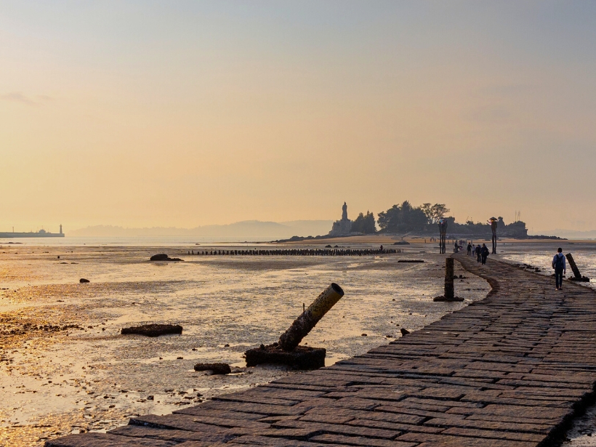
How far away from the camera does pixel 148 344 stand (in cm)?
1351

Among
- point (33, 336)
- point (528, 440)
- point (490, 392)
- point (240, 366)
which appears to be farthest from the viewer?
point (33, 336)

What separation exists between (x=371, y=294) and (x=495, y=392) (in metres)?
16.9

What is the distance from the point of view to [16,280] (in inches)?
1363

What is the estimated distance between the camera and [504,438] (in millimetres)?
6207

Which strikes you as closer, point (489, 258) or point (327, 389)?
point (327, 389)

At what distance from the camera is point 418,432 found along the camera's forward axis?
6416mm

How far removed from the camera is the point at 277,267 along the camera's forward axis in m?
44.7

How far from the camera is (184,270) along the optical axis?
139ft

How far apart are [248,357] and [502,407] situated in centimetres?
471

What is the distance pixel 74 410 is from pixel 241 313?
10.7 metres

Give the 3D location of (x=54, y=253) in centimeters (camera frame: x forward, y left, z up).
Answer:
(7877, 2410, -318)

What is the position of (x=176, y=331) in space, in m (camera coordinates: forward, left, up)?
(14.89, 2.30, -2.10)

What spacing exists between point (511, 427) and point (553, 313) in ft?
34.4

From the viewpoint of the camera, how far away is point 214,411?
24.1 ft

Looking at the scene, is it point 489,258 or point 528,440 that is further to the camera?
point 489,258

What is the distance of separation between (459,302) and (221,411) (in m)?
15.5

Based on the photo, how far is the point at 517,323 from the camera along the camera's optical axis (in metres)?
14.6

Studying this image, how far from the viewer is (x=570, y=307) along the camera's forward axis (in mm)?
17873

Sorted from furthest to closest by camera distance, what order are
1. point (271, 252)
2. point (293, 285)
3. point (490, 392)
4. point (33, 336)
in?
1. point (271, 252)
2. point (293, 285)
3. point (33, 336)
4. point (490, 392)

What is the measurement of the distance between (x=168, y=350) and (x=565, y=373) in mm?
6490

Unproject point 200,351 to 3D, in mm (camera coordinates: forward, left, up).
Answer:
(12730, 1586, -2135)

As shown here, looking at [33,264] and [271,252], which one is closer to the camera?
[33,264]
